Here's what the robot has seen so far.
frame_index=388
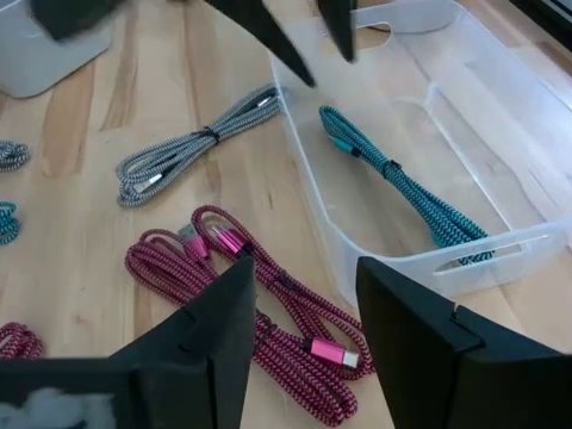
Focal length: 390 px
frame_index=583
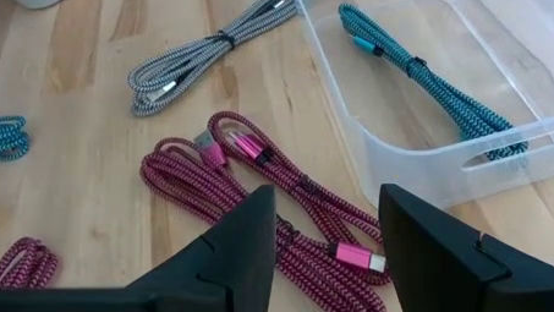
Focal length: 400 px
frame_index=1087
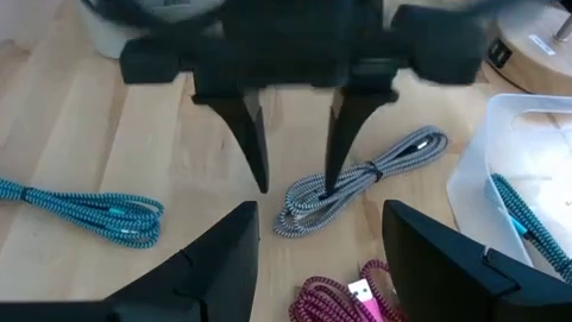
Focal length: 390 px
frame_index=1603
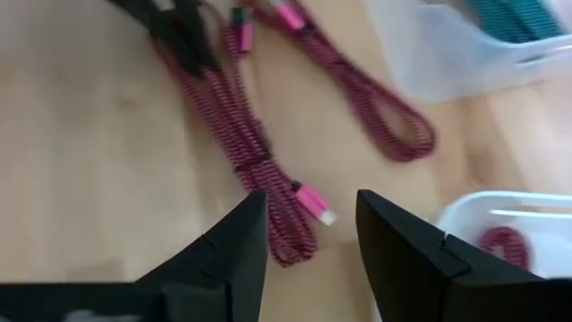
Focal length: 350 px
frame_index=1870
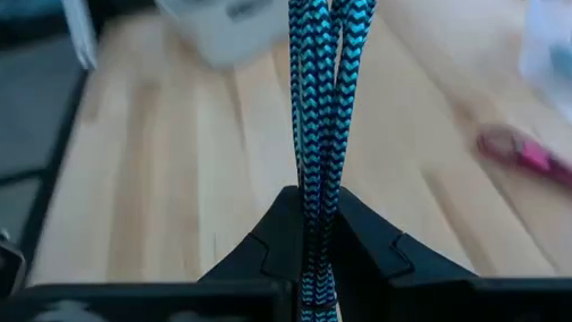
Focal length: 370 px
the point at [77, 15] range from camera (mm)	506
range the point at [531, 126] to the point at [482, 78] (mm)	68
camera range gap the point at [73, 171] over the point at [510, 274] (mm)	137
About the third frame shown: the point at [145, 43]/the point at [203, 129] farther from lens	point at [203, 129]
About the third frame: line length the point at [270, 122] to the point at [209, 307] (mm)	272
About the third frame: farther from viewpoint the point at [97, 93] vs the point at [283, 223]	point at [97, 93]
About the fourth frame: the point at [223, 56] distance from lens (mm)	214
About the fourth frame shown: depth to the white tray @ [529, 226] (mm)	194
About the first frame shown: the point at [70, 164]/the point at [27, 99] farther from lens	point at [27, 99]
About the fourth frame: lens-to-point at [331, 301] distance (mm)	187
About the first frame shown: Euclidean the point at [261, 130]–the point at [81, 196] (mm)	152
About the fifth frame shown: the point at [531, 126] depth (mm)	296
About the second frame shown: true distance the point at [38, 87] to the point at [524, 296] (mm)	360
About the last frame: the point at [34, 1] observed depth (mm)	580
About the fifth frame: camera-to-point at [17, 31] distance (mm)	575
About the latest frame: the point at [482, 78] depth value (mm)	340
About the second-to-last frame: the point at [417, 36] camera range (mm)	228
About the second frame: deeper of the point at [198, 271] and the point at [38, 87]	point at [38, 87]
